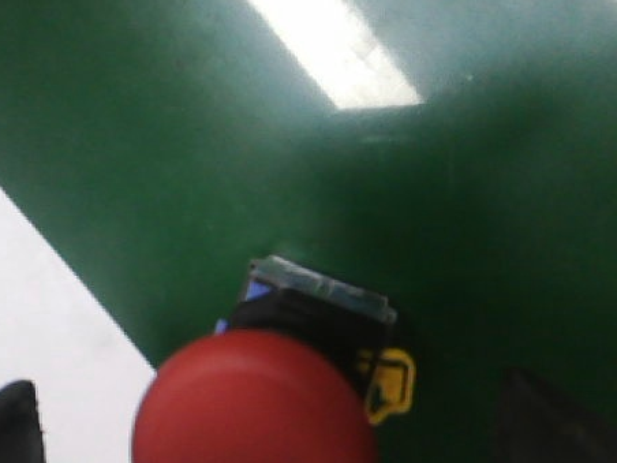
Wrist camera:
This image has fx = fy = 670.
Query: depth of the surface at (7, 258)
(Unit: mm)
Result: Approx. 262 mm.
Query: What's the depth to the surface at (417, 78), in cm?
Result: Approx. 16.1 cm.
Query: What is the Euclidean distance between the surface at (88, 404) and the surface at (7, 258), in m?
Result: Approx. 0.067 m.
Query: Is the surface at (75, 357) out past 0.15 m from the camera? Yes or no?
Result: Yes.
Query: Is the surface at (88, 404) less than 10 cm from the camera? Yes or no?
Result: No.
